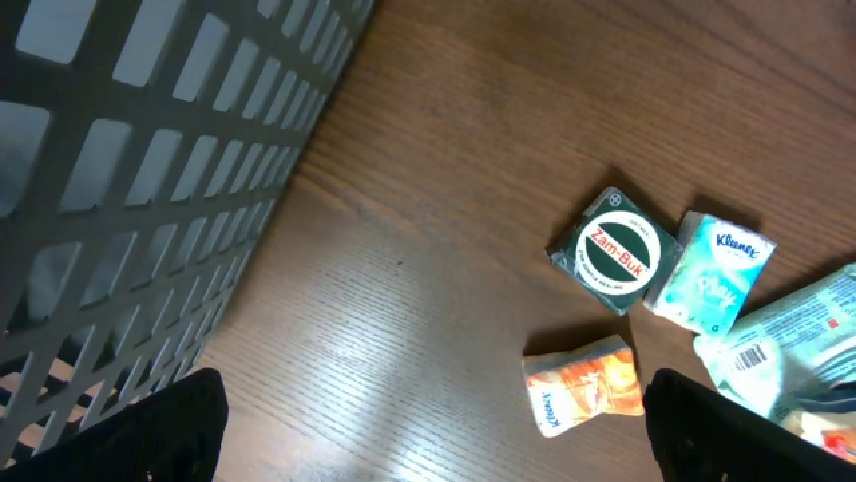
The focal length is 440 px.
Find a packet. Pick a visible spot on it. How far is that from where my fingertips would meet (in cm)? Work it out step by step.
Where the fingertips would meet: pixel (425, 396), depth: about 9.5 cm
Packet: pixel (581, 380), depth: about 28.9 cm
Forward = object depth - fingertip depth = 28.9 - 9.5 = 19.4 cm
Right of the fingertips: about 10.2 cm
Down from the fingertips: about 5.9 cm
Total distance = sqrt(forward^2 + right^2 + down^2) = sqrt(19.4^2 + 10.2^2 + 5.9^2) = 22.7 cm
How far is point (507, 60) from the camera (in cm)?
30.4
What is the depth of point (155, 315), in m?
0.19
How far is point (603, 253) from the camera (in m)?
0.29
